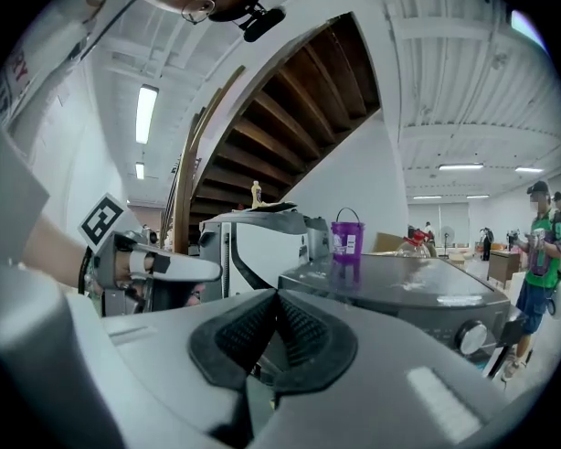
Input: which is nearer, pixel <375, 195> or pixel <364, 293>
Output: pixel <364, 293>
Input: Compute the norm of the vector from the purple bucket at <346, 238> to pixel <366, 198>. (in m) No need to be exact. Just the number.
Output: 1.2
